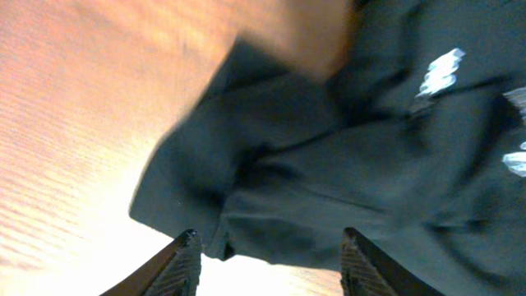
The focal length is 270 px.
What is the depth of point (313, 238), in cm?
21.3
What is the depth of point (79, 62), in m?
0.191
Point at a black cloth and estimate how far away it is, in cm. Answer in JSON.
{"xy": [298, 159], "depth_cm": 20.6}
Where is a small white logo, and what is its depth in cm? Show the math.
Pixel: (440, 78)
Opposite edges: (428, 68), (456, 80)
Size in the image = √((456 - 428)² + (80 - 68)²) = 30 px
Physical size ≈ 2.4 cm
Distance = focal length · physical size / size in the image = 270 · 2.4 / 30 = 21.6 cm
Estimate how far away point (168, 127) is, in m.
0.199
